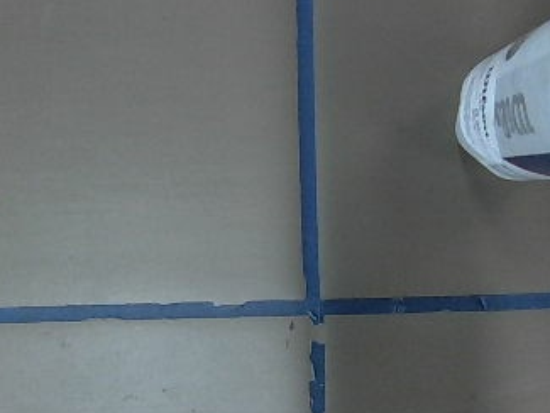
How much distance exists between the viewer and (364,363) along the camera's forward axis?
0.488 meters

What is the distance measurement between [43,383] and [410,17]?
12.67 inches

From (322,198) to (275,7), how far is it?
119mm

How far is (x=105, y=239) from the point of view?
0.487m

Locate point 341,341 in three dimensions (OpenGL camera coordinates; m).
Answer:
(0.041, -0.084, -0.488)

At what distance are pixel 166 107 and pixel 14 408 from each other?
0.215 meters

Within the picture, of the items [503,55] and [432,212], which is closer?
[503,55]

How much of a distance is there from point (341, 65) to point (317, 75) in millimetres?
15

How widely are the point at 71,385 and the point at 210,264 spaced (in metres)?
0.118

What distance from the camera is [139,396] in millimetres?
492

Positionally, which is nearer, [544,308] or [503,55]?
[503,55]

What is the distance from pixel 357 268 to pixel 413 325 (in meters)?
0.050

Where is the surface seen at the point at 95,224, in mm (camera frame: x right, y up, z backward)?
(-112, -11, -487)

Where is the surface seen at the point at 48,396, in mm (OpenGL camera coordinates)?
(-145, -122, -493)

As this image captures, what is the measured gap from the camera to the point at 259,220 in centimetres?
48.5

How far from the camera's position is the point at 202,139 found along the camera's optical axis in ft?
1.584

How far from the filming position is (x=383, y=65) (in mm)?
479

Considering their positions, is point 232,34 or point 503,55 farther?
point 232,34

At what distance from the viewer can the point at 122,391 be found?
492 mm

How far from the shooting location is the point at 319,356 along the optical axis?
0.488 meters

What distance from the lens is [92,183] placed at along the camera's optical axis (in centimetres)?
48.5
